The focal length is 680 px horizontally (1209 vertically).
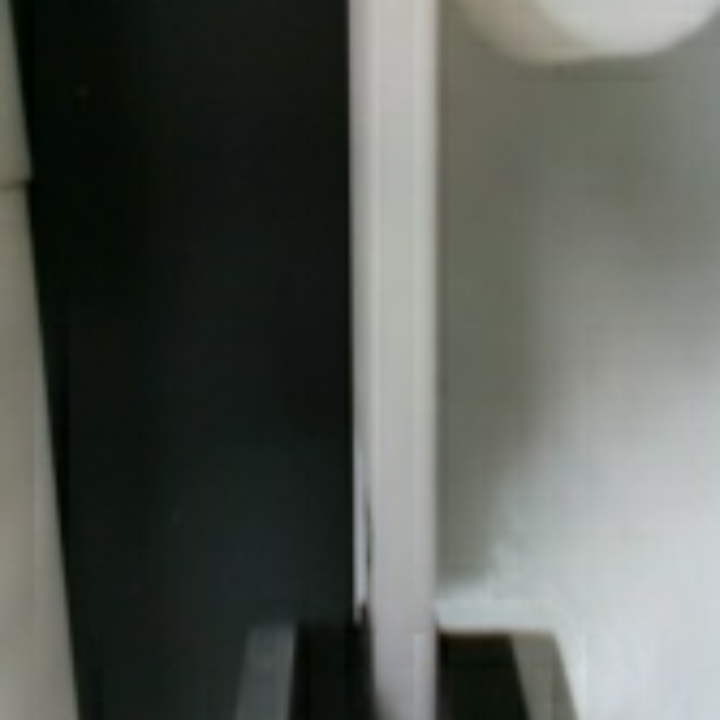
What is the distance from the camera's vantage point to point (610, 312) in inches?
3.30

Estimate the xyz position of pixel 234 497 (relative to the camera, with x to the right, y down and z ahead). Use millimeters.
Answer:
(-20, 12, 109)

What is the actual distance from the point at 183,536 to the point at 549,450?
0.191 feet

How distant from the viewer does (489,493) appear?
86mm

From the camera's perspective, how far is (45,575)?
10.4 cm

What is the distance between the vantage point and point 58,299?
0.105m

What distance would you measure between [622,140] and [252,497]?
62mm

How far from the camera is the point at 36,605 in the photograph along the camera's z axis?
0.101 metres

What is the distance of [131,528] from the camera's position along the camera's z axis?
109 mm

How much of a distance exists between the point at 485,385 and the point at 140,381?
0.180ft

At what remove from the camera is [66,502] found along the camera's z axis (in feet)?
0.357

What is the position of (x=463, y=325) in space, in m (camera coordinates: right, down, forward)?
(0.013, -0.002, 0.083)

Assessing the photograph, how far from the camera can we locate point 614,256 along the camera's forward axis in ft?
0.272

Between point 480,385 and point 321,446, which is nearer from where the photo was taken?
point 480,385

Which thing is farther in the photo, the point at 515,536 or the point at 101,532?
the point at 101,532

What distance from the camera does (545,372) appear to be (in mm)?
84

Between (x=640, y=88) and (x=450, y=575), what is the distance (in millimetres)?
40

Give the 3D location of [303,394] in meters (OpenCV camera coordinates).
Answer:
(-0.009, 0.003, 0.107)

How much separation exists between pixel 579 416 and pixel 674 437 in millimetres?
12

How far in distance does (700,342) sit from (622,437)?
0.011 metres

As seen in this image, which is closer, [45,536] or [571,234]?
[571,234]
